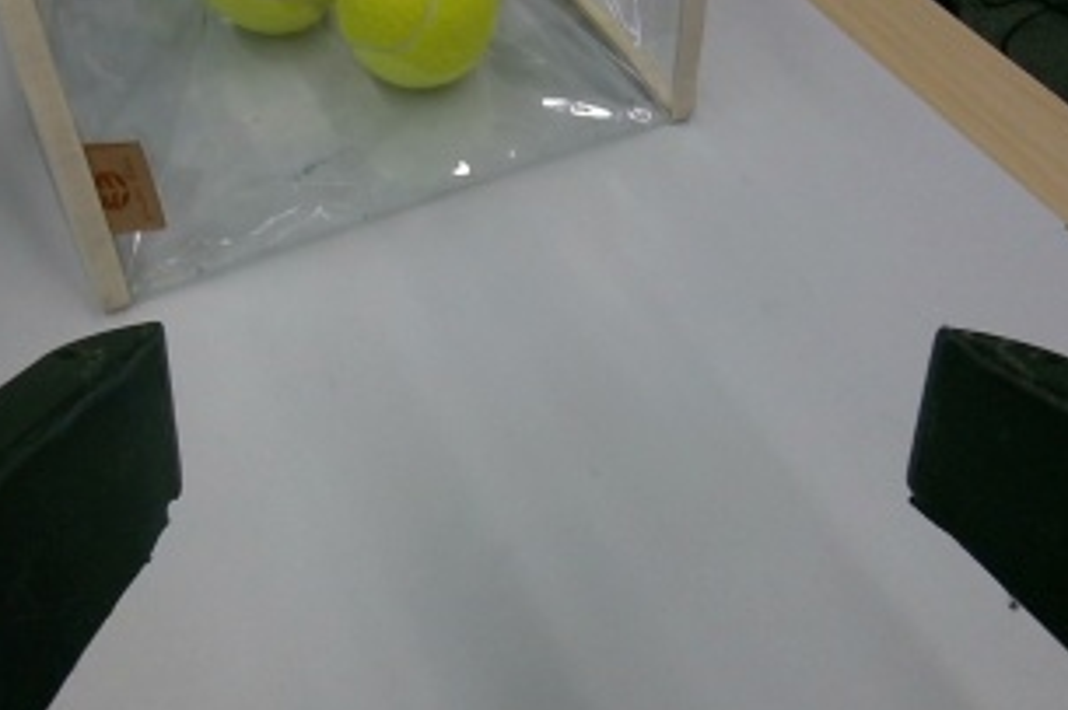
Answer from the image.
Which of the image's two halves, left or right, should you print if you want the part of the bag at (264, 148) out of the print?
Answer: Right
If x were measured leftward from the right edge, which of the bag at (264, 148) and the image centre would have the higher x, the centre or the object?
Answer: The object
